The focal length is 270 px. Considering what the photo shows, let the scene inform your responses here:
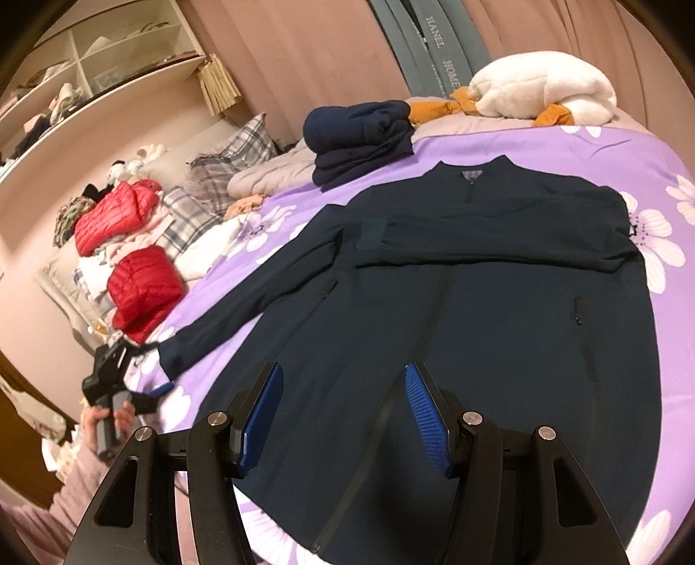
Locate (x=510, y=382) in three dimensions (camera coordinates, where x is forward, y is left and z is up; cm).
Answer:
(17.8, -13.1, -6.7)

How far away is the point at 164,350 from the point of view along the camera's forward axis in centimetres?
42.2

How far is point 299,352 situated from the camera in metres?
0.310

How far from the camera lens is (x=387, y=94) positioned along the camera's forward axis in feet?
3.514

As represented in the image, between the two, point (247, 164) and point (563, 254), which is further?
point (247, 164)

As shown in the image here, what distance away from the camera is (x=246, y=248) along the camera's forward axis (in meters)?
0.671

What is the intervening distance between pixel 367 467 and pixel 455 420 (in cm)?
14.6

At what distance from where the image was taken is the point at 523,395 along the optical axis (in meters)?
0.166

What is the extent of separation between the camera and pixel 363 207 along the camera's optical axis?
50.6 cm

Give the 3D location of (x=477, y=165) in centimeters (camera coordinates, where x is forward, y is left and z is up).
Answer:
(48.3, -28.3, 28.9)

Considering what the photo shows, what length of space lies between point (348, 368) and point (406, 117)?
0.741 m

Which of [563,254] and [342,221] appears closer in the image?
[563,254]

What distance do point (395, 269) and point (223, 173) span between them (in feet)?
3.403

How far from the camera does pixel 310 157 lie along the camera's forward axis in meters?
0.907

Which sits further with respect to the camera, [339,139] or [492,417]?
[339,139]

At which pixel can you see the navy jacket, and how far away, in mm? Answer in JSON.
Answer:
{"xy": [499, 304], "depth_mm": 240}

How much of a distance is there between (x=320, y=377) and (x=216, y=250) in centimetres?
58.4

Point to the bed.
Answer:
(564, 147)

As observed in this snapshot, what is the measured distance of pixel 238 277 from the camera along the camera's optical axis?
0.561 m
